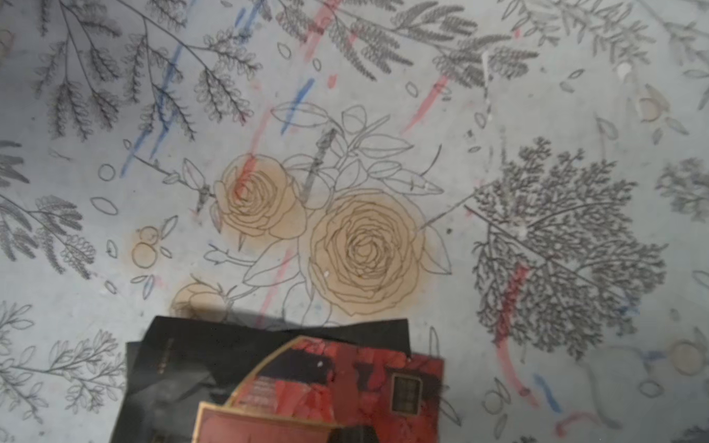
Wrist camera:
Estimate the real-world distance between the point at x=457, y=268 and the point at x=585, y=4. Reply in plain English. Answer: Straight-line distance, the point at x=457, y=268 to the point at x=585, y=4: 9.6 cm.
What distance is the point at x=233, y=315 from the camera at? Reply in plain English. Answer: The estimated depth of the point at x=233, y=315 from the camera is 11.3 cm.
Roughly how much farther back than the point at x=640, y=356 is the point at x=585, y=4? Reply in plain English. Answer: In this image, the point at x=585, y=4 is behind the point at x=640, y=356 by roughly 2.3 cm.
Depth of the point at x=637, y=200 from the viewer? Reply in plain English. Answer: Measured from the camera, the point at x=637, y=200 is 11.1 cm away.
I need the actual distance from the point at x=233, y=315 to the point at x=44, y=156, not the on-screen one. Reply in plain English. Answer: The point at x=233, y=315 and the point at x=44, y=156 sit about 9.1 cm from each other.
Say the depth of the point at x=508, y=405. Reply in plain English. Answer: Measured from the camera, the point at x=508, y=405 is 10.2 cm away.
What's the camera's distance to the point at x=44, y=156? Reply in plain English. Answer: Measured from the camera, the point at x=44, y=156 is 12.9 cm away.
